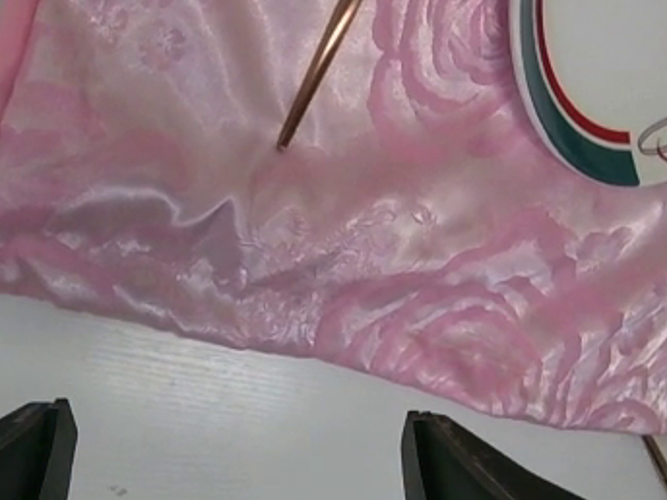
The surface at x=559, y=64 appears at a camera distance of 36.3 centimetres.
The surface at x=134, y=59 and the surface at x=623, y=320 are 30.4 centimetres apart.
Measured from the camera, the closer of the surface at x=272, y=454 and the surface at x=134, y=59 is the surface at x=134, y=59.
From the lens, the surface at x=390, y=39 is about 32.3 centimetres away.
Weighing the surface at x=392, y=18 against the surface at x=623, y=320 for camera distance, the nearer is the surface at x=392, y=18.
The estimated distance from the surface at x=392, y=18 to the surface at x=559, y=64 is 8.9 centimetres.
From where the picture was taken, the surface at x=592, y=373 is about 44.0 centimetres away.
